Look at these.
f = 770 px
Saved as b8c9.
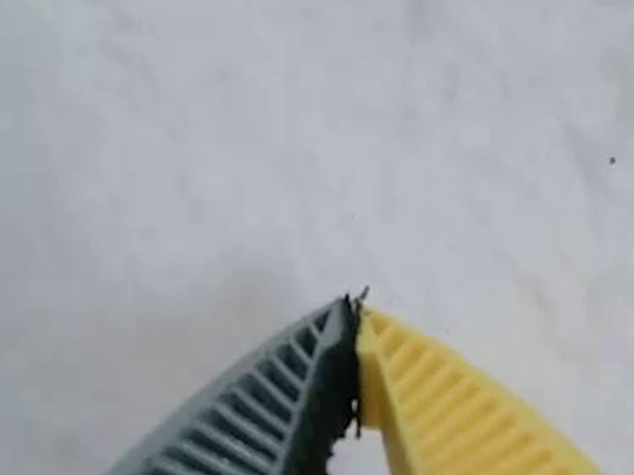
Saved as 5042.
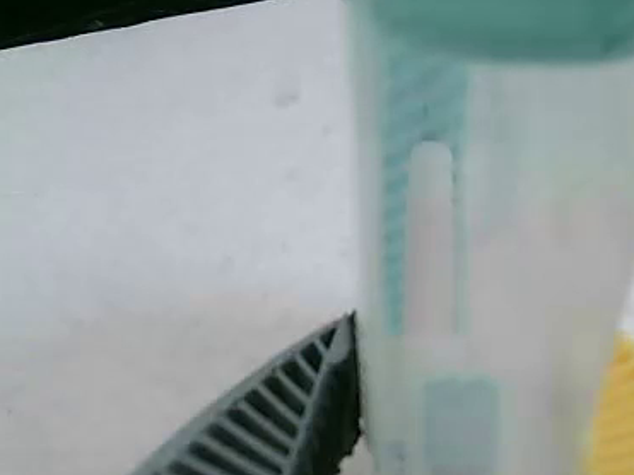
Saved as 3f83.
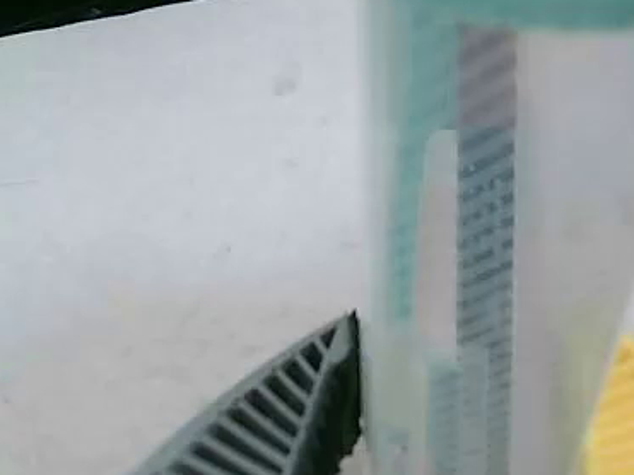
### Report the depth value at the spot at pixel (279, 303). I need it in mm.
309 millimeters

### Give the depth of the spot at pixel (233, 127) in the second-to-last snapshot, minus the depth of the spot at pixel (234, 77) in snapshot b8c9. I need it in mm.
237 millimeters

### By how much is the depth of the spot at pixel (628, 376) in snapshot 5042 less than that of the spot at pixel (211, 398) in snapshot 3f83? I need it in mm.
166 millimeters

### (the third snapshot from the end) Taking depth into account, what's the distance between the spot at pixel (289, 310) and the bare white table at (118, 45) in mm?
73 millimeters

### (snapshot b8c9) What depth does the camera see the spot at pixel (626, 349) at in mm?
143 millimeters

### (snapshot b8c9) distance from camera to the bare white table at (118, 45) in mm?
179 millimeters

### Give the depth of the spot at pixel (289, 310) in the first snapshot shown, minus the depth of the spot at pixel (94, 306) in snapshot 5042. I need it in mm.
-166 millimeters

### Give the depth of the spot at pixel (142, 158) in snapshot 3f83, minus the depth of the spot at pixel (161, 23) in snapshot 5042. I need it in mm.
-106 millimeters

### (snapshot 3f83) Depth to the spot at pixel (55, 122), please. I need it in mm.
414 millimeters

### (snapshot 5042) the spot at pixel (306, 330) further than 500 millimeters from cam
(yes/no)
No

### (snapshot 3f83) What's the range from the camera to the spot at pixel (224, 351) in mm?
296 millimeters

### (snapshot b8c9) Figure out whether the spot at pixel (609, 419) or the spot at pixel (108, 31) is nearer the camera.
The spot at pixel (609, 419)

